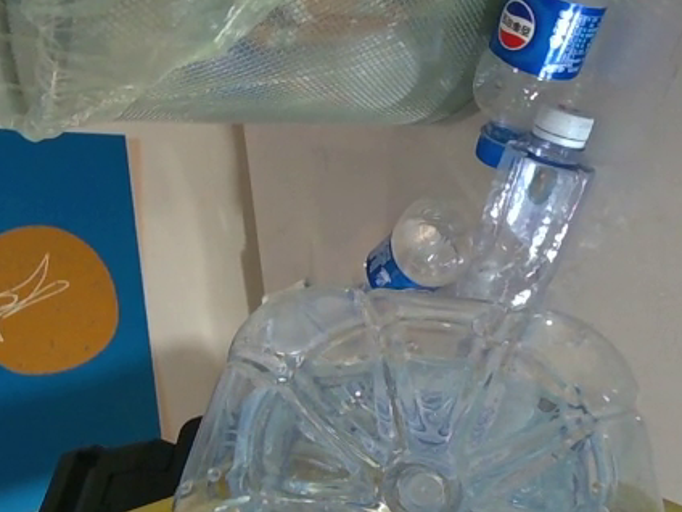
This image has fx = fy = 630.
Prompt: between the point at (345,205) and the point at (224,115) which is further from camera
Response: The point at (345,205).

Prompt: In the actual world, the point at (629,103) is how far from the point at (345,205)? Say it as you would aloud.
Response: Three hundred fourteen millimetres.

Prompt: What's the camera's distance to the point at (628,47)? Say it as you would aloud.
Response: Three hundred fifty-three millimetres.

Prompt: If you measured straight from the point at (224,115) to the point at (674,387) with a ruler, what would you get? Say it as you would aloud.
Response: Two hundred ninety-eight millimetres.

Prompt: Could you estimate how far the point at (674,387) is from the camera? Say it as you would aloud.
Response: Three hundred thirty-four millimetres.

